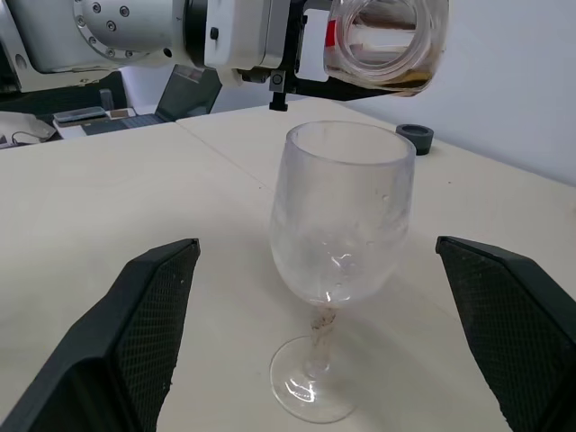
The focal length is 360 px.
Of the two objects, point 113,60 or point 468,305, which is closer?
point 468,305

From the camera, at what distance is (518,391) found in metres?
0.068

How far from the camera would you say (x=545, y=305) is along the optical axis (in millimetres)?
64

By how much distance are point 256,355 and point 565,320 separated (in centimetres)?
23.4

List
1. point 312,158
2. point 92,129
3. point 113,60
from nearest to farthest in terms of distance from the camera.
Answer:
point 312,158 → point 113,60 → point 92,129

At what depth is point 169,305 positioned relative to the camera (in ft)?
0.259

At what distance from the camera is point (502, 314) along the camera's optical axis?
2.91 inches

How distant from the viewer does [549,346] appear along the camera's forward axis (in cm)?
6.2

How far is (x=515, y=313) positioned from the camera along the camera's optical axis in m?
0.070

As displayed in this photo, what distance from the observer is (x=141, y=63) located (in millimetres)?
239

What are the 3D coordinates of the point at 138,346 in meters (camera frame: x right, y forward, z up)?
(-0.026, 0.064, -0.023)

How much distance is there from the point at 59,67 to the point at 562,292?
27.0 centimetres

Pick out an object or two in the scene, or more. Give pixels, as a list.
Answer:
- wine glass (341,234)
- bottle (386,46)

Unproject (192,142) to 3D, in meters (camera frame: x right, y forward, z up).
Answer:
(-0.158, 0.622, 0.131)

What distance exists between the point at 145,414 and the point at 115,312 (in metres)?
0.020

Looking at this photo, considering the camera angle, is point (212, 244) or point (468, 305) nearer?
point (468, 305)

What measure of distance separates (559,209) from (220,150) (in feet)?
1.668

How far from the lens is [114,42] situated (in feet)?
0.719
